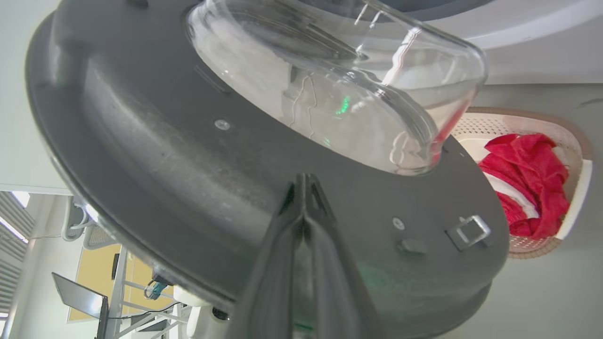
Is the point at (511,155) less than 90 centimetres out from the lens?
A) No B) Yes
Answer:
B
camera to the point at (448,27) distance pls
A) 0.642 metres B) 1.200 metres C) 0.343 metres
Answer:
C
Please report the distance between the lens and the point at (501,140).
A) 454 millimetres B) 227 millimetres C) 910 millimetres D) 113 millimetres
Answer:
A
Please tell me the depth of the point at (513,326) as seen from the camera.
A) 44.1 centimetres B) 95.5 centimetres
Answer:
A
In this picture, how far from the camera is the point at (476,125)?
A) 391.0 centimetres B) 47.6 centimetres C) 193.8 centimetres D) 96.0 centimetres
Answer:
B
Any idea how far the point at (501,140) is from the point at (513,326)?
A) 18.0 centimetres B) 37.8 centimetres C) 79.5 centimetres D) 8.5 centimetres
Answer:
B
